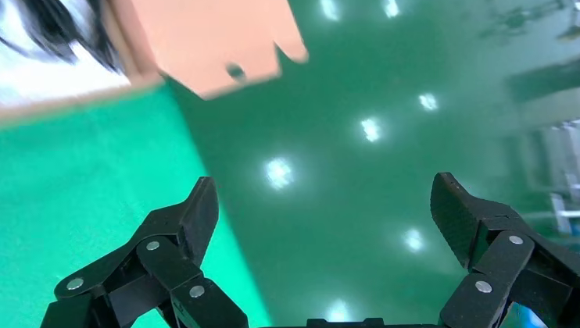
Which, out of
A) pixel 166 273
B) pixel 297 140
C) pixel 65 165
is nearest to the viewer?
pixel 166 273

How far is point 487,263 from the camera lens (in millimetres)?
86

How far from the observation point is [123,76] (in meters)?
0.42

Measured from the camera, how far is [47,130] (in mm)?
367

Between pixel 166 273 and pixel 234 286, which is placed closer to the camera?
pixel 166 273

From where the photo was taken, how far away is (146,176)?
417 millimetres

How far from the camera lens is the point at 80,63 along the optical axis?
1.298ft

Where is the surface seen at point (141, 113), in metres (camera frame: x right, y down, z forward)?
(-0.182, -0.062, 0.427)

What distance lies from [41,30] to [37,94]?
2.84 inches

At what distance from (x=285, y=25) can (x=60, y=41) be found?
29.1cm

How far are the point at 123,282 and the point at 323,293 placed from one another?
47.5cm

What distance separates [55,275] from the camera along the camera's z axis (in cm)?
34.6

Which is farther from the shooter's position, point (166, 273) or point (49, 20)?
point (49, 20)

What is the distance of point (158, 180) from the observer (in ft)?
1.39

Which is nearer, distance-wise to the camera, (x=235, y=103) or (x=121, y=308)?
(x=121, y=308)

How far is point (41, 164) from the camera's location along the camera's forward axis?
0.36m

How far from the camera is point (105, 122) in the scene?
40.2 centimetres

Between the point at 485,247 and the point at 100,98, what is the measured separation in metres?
0.42

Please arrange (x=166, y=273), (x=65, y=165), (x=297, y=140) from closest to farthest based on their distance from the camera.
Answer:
(x=166, y=273) → (x=65, y=165) → (x=297, y=140)

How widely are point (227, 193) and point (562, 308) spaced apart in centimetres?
40.9

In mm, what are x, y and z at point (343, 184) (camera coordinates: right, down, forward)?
(94, 36, 590)

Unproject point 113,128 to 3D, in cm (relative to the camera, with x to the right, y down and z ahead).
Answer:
(-20.6, -4.2, 40.6)

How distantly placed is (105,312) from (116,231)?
333mm
